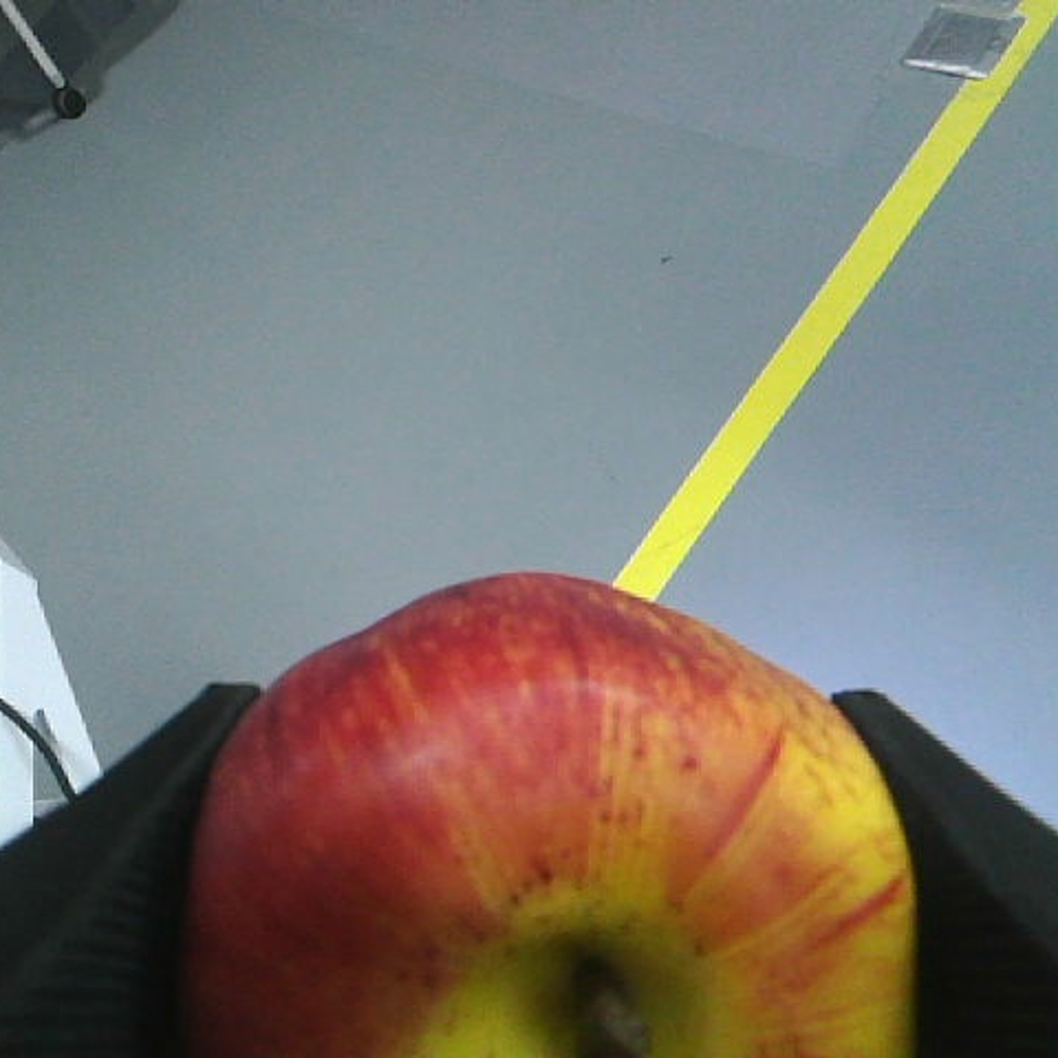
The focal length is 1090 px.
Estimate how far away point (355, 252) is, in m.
1.699
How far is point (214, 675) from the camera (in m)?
1.394
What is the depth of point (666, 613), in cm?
11.1
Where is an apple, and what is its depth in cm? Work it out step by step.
Location: (532, 821)
Opposite edges: (199, 815), (895, 815)
Size in the image = 895 - 199 = 696 px
True size ≈ 6.2 cm
Distance = focal length × true size / size in the image = 1090 × 6.2 / 696 = 9.7 cm
